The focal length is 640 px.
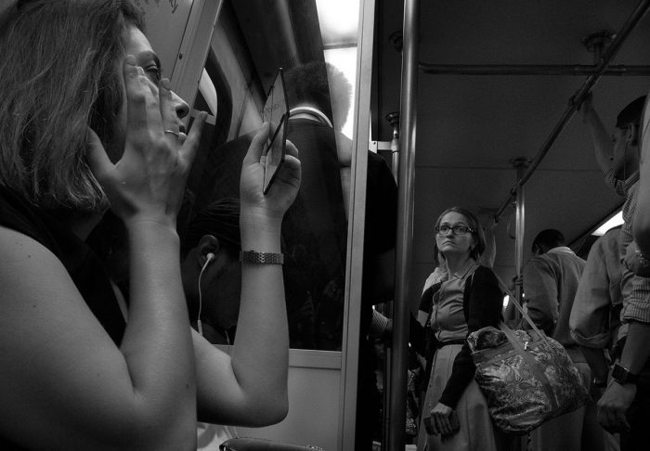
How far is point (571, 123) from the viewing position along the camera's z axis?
5461 mm

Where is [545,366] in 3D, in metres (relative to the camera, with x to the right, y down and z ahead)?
(0.73, 0.46, 2.12)

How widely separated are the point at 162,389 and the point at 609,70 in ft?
12.8

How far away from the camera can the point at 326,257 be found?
1.83 metres

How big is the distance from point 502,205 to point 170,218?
7.02 meters

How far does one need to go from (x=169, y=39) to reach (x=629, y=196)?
4.37 ft

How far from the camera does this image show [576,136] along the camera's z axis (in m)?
5.75

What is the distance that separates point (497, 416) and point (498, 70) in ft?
6.80

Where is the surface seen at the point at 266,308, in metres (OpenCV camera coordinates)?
(-0.10, 0.14, 1.08)

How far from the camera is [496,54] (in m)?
4.52

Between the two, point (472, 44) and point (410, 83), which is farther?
point (472, 44)

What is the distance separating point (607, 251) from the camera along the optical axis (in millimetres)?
2240

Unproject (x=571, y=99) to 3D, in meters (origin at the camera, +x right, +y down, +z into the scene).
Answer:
(1.63, -0.83, 4.24)

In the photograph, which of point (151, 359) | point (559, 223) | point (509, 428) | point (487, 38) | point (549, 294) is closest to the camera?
point (151, 359)

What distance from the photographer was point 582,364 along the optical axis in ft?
9.34

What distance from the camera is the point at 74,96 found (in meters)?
0.86

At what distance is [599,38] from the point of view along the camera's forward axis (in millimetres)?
4145

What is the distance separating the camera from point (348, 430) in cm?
159

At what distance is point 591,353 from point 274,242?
2043mm

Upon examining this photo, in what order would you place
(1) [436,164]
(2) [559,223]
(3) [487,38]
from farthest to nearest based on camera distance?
(2) [559,223]
(1) [436,164]
(3) [487,38]

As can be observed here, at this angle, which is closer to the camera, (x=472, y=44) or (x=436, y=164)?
(x=472, y=44)

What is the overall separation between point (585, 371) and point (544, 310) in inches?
19.6

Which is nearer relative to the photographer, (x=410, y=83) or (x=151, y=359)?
(x=151, y=359)
